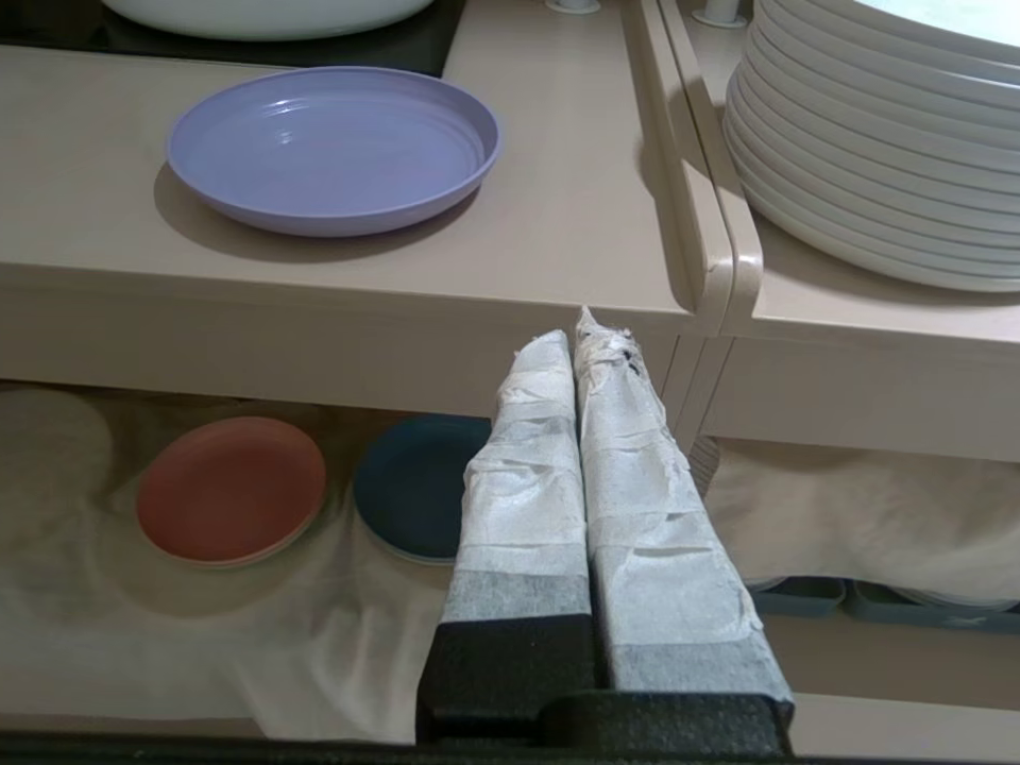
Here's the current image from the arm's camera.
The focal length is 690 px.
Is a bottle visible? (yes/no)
No.
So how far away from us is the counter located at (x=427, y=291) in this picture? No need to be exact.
34 cm.
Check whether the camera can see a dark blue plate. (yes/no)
Yes.
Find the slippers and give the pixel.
Slippers not visible.
